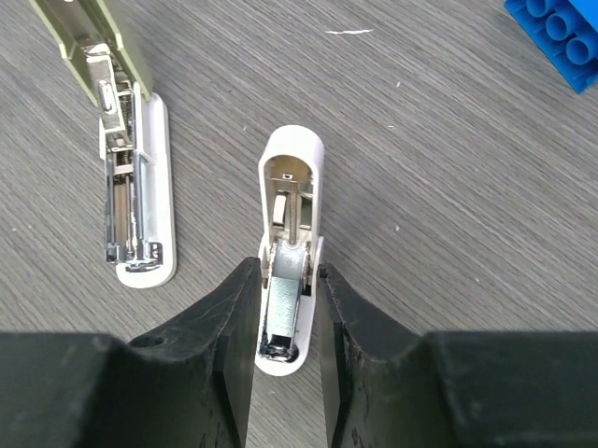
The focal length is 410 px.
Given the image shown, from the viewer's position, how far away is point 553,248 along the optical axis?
0.631ft

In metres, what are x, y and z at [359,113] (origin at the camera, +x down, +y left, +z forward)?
(-0.059, -0.032, 0.215)

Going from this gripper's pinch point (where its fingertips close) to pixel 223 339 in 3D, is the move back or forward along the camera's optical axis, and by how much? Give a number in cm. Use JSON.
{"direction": "back", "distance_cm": 7.1}

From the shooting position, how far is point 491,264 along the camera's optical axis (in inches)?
7.61

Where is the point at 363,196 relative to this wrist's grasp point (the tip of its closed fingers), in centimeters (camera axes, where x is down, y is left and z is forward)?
(-3.1, -3.7, 5.6)

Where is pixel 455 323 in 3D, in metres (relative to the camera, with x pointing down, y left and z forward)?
(0.047, -0.073, 0.189)

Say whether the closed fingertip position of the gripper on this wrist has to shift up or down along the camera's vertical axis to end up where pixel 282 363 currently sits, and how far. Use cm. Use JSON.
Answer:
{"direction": "down", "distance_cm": 4.7}

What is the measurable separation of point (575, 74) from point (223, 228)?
0.197 m

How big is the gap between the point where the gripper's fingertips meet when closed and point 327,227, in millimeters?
60

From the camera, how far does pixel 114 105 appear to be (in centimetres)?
18.7

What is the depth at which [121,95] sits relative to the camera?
19.2cm

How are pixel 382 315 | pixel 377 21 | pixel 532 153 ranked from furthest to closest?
pixel 377 21 > pixel 532 153 > pixel 382 315

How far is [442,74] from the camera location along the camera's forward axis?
0.707ft

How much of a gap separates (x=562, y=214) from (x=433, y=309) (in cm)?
7.8

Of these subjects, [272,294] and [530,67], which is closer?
[272,294]

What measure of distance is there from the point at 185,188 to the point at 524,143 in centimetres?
17.6

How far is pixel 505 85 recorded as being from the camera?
0.693 ft

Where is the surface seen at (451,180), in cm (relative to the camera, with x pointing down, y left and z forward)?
(-2.2, -7.7, 20.3)

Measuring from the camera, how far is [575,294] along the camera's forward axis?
0.187 m

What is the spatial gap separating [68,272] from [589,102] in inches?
11.16

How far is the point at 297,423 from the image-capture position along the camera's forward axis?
186 mm

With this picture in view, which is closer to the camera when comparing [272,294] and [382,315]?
[382,315]

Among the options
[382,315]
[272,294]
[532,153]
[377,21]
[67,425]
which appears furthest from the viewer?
[377,21]

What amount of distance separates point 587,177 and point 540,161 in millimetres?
23

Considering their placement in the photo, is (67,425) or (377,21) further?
(377,21)

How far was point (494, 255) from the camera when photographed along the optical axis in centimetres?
19.4

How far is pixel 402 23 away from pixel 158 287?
19.4cm
